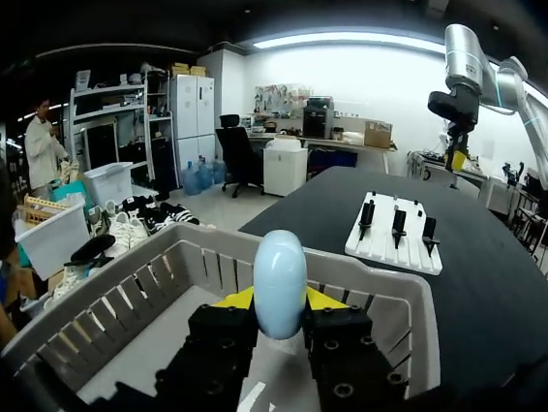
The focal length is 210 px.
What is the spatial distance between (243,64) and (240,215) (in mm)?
3271

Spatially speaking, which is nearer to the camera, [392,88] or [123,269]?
[123,269]

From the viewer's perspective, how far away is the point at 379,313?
0.133m

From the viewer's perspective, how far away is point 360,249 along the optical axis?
273 mm

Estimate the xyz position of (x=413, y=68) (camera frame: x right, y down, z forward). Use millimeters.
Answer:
(2072, -2114, 2008)

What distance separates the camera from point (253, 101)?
3.640m

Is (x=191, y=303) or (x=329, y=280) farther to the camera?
(x=191, y=303)

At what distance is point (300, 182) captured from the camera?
2643mm

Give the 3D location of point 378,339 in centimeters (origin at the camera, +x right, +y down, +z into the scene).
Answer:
(9.0, 11.8, 13.4)

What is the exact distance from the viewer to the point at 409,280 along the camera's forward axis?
11.8 centimetres

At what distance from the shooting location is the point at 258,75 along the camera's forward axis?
3.392 meters

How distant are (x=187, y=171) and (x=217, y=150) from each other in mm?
1050

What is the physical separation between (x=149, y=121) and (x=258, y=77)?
221.6 cm

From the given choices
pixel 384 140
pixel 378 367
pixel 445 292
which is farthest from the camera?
pixel 384 140

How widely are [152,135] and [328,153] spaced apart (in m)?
2.759

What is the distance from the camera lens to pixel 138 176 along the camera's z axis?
2.494 m

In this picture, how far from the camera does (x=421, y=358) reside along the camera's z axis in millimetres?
66

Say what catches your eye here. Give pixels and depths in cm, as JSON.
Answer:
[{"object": "earbud case", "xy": [280, 278], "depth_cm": 7.9}, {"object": "board", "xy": [396, 242], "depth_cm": 27.2}, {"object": "box", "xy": [201, 250], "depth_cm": 19.8}]
